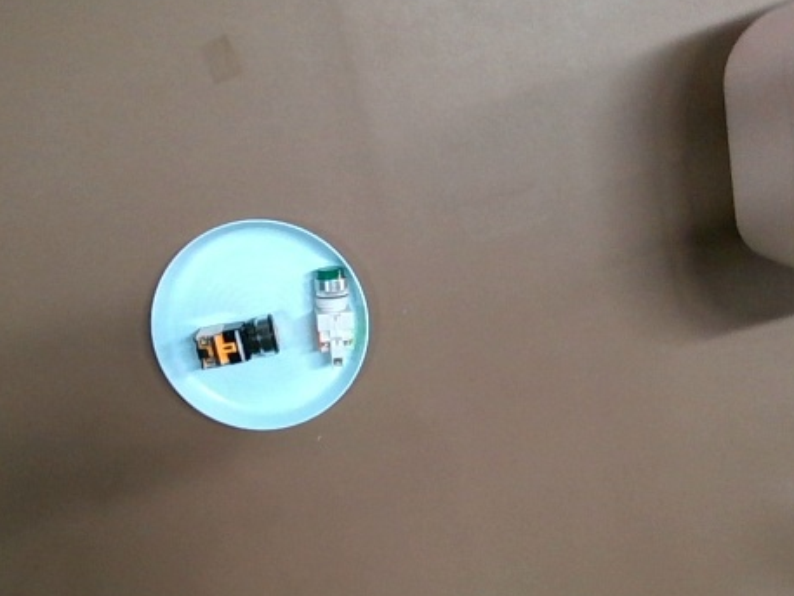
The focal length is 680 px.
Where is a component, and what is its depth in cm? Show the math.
Position in the image: (223, 344)
Edges: (197, 349), (277, 333)
Size in the image = √((277 − 197)² + (349 − 333)²) = 82 px
Physical size ≈ 6.8 cm
Depth = focal length × physical size / size in the image = 680 × 6.8 / 82 = 56.4 cm
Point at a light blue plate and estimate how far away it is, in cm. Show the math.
Position in the image: (251, 270)
Edges: (152, 324), (367, 324)
Size in the image = 367 − 152 = 215 px
Physical size ≈ 18.4 cm
Depth = focal length × physical size / size in the image = 680 × 18.4 / 215 = 58.2 cm
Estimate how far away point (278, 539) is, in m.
0.659
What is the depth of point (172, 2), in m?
0.508
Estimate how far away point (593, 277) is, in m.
0.587
